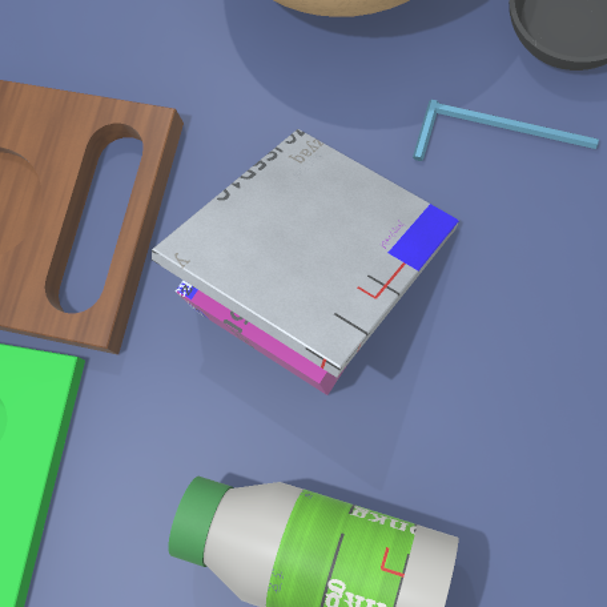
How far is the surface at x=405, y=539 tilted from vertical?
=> 42 deg
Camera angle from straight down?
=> 16 deg
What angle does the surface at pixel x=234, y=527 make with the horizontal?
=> 26 deg
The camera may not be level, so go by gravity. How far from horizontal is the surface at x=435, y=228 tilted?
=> 31 deg
